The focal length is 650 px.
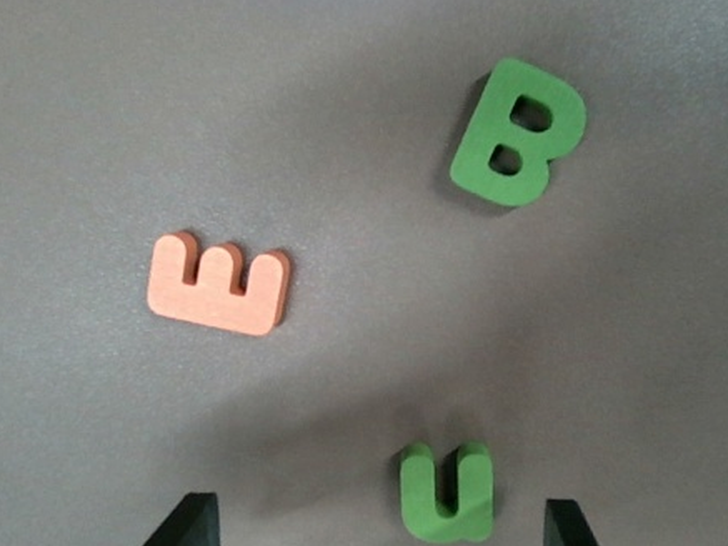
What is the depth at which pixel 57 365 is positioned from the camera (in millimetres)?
171

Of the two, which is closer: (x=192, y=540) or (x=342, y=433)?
(x=192, y=540)

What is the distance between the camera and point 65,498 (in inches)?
6.93

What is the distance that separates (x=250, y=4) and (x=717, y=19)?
109 mm

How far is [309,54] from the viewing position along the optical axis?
15.5 centimetres

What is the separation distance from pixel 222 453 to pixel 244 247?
0.055 metres

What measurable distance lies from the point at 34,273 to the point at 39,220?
0.53 inches

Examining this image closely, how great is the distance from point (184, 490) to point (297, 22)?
0.122 metres

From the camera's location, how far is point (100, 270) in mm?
167

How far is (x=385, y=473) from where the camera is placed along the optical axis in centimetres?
16.8

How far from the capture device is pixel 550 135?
14.6 cm

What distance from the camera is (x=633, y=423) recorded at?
0.524 ft

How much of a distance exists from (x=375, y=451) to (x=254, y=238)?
6.3 cm

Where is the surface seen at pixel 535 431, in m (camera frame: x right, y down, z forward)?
(0.044, 0.041, 0.162)

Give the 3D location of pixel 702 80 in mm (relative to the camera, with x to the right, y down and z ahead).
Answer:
(80, -46, 148)

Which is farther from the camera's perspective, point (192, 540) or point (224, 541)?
point (224, 541)

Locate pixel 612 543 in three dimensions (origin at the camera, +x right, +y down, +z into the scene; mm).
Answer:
(66, 72, 165)

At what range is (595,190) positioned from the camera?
0.503ft

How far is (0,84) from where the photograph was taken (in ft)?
0.533

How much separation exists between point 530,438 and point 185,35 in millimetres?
130

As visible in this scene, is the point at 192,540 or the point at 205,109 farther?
the point at 205,109
